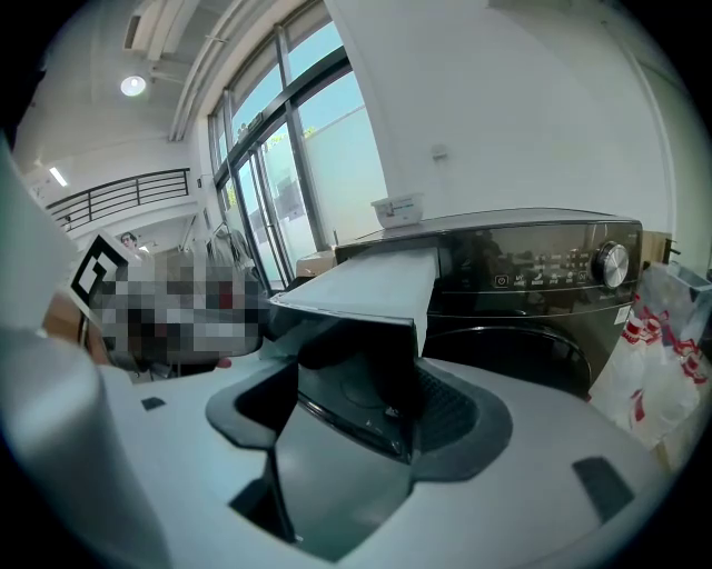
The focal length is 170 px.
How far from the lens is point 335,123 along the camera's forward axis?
1.258 meters

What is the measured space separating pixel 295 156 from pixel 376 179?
103.3 centimetres

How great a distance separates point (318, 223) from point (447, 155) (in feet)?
4.402

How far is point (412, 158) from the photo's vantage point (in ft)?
2.869

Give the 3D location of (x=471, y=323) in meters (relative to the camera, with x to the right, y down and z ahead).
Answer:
(0.175, 0.070, 0.220)

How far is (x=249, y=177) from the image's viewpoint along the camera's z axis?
2.101m

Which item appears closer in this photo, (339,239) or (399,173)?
(399,173)

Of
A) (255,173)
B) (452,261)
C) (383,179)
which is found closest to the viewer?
(452,261)

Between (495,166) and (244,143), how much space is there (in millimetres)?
3027

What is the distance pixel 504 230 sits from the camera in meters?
0.172

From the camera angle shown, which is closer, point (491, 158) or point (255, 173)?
point (491, 158)

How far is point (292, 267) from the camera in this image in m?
2.310

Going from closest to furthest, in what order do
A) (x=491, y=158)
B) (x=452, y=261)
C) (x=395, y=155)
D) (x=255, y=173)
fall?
(x=452, y=261) → (x=491, y=158) → (x=395, y=155) → (x=255, y=173)

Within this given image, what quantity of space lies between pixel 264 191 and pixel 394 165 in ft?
6.327

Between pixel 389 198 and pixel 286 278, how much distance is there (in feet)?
7.432

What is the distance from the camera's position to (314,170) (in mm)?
1541

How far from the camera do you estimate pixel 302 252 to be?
6.850 ft

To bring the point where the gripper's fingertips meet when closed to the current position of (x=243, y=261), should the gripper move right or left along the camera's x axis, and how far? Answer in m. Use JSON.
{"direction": "left", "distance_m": 1.892}

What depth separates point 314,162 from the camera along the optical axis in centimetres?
151.0

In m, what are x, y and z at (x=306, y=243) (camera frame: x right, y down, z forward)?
(-0.596, -0.416, 1.981)

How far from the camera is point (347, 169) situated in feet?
4.449

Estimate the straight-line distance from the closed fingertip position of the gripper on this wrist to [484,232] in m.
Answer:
0.225

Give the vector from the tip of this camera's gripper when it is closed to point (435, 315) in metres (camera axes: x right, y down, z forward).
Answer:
(0.141, 0.009, 0.154)

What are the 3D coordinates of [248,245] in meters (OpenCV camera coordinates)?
(-1.855, -0.574, 2.607)

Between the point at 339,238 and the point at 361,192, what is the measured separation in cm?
50.1

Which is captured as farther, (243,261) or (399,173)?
(243,261)
